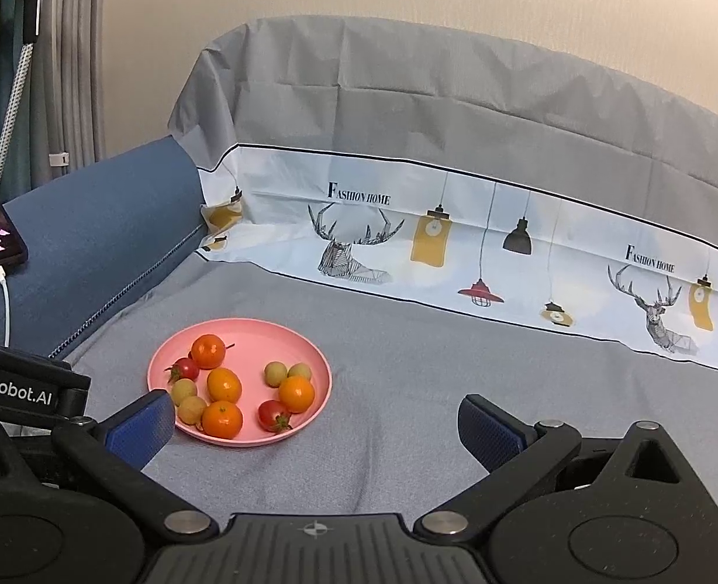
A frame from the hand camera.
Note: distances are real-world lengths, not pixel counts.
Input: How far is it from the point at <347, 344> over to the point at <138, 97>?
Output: The actual distance between the point at <347, 344> and the point at <138, 97> is close to 91.5 centimeters.
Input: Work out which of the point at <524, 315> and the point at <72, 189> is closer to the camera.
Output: From the camera's viewpoint, the closer of the point at <524, 315> and the point at <72, 189> is the point at <72, 189>.
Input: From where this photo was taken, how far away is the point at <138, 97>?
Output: From the viewpoint of this photo, the point at <138, 97> is 98.0 centimeters away.
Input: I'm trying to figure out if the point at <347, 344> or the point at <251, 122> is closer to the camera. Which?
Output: Between the point at <347, 344> and the point at <251, 122>, the one that comes first in depth is the point at <347, 344>.
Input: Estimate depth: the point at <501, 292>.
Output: Measured from the camera, the point at <501, 292> is 73.6 centimeters away.
